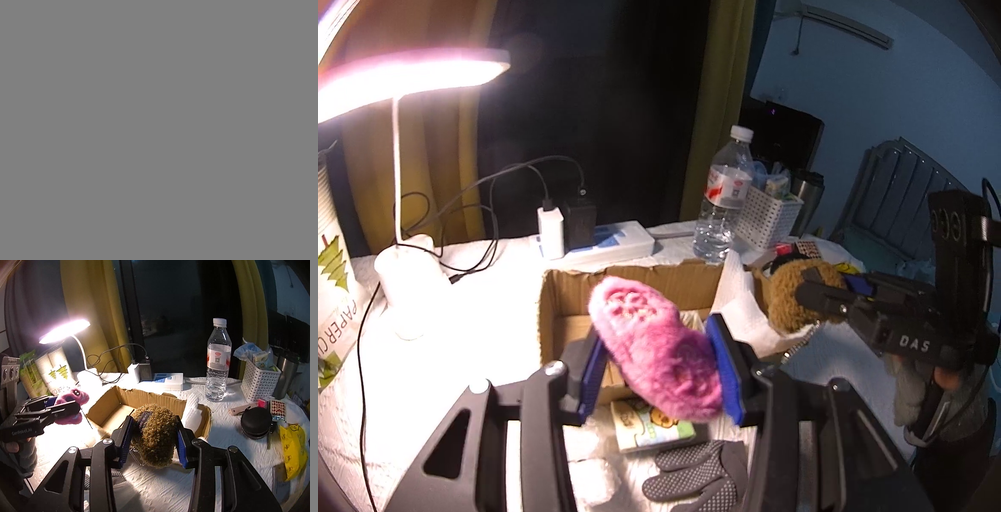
Input: Need to know the nearer one: the brown curly plush @ <156, 435> or the spot at pixel <131, 405>.
1. the spot at pixel <131, 405>
2. the brown curly plush @ <156, 435>
Output: 2.
Input: Distance from camera to the spot at pixel <101, 388>: does it exceed 8 inches?
1. Yes
2. No
Output: 1.
Input: I'm checking: the spot at pixel <249, 336> further than 15 inches from the camera?
1. No
2. Yes
Output: 2.
Input: Roughly how much farther back than the spot at pixel <97, 435> is the spot at pixel <55, 360>?
1. 3.2 inches
2. 1.0 inches
3. 5.7 inches
4. 1.8 inches
Output: 1.
Input: Depth check: is the spot at pixel <252, 386> in front of the spot at pixel <243, 444> from the camera's point of view?
1. Yes
2. No
Output: 2.
Input: How far from the spot at pixel <131, 405> is the spot at pixel <101, 388>?
1. 7.6 inches
2. 3.6 inches
Output: 1.
